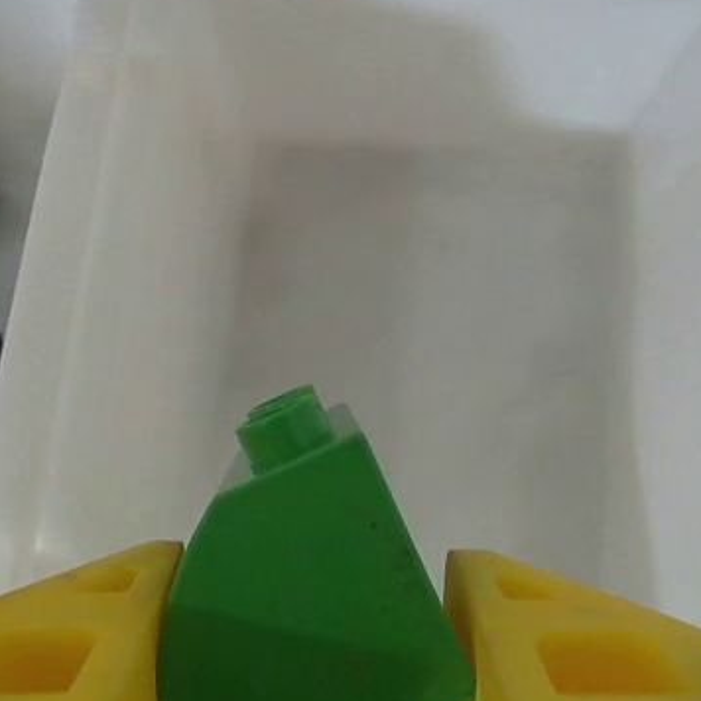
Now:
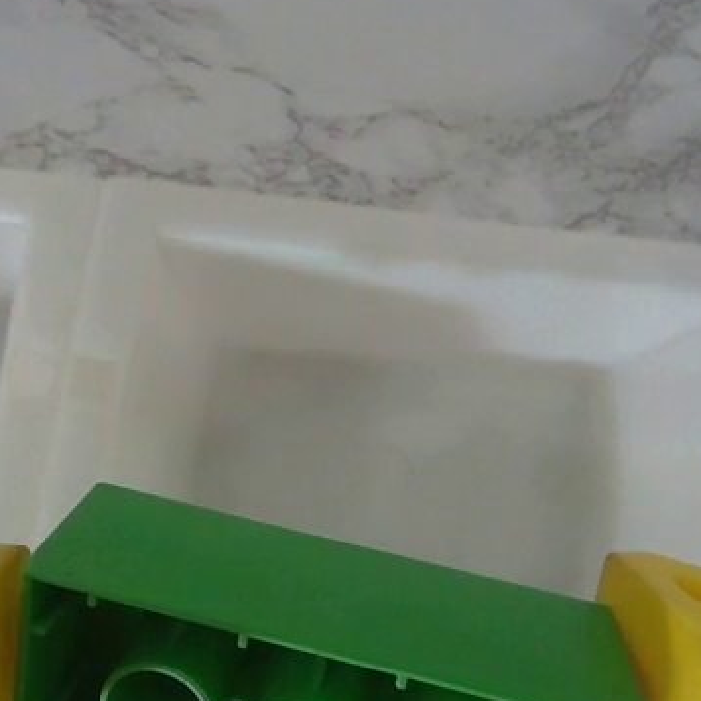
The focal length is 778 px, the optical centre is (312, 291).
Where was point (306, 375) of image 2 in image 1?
[343, 166]
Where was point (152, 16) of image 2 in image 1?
out of view
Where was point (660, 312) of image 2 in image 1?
[657, 6]
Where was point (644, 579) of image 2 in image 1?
on the gripper
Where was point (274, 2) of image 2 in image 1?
out of view
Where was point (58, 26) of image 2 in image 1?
out of view
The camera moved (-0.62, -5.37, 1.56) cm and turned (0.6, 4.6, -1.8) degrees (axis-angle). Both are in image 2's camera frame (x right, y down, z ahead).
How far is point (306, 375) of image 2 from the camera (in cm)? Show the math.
Same point in image 1: (343, 166)
Lens distortion: small
Without the rotation = (343, 166) rotated by (-0.6, -4.6, 1.8) degrees = (284, 174)
Shift in y = 174 - 375 = -201 px
Pixels from centre = 174 - 291 = -117 px
Depth = (focal length * move down - pixels from centre * move ahead) / shift = (778 * (-5.37) - (-117) * 1.56) / (-201) = (-4177.86 - (-182.52)) / (-201) = -3995.34 / (-201) = 19.9 cm
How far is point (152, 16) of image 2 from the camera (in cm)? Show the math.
Same point in image 1: out of view, so can't triangulate
Depth ≈ 23.2 cm
